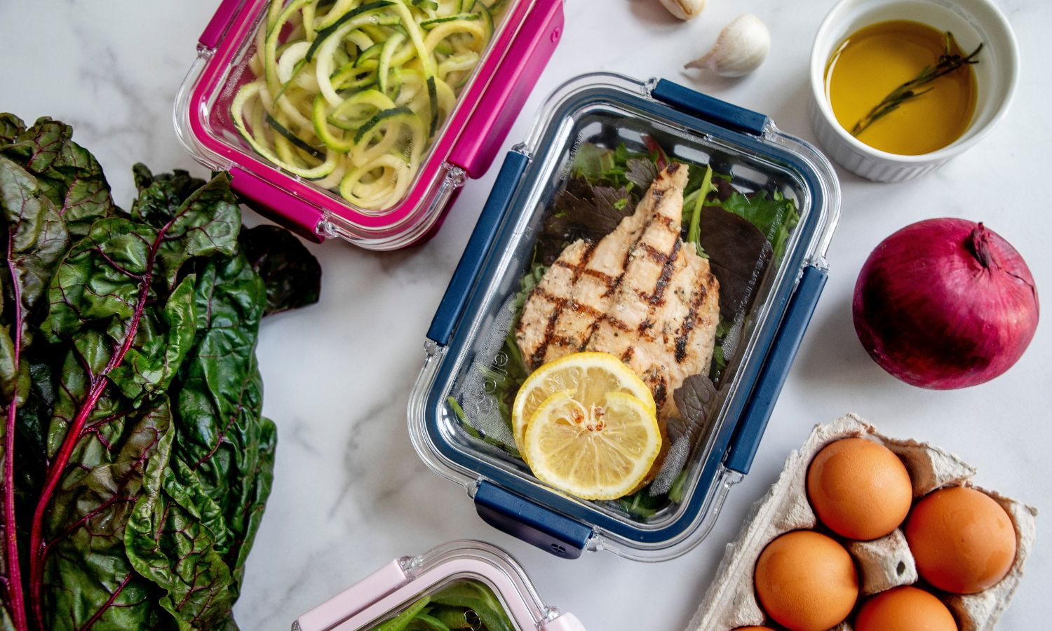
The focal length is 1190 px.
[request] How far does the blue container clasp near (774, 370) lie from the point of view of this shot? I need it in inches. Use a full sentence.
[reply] From the viewpoint of this photo, the blue container clasp near (774, 370) is 20.0 inches away.
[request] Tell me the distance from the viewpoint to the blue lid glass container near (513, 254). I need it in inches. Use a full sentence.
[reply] From the lens, the blue lid glass container near (513, 254) is about 21.5 inches away.
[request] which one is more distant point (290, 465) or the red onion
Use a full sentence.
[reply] Of the pair point (290, 465) and the red onion, the one farther out is point (290, 465).
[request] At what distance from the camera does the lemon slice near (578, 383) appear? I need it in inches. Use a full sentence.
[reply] The distance between the camera and the lemon slice near (578, 383) comes out to 20.2 inches.
